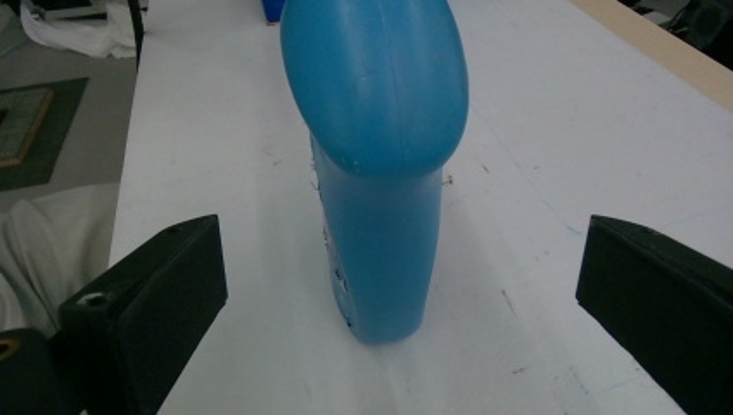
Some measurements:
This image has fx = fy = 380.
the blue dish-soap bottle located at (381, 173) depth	9.7 centimeters
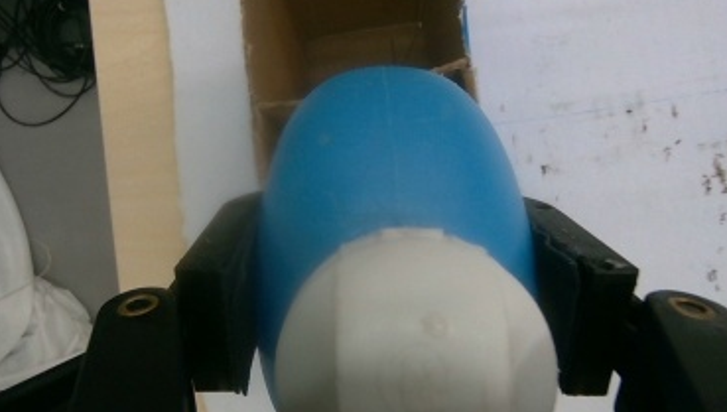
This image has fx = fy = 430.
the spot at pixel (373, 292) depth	6.0 centimeters
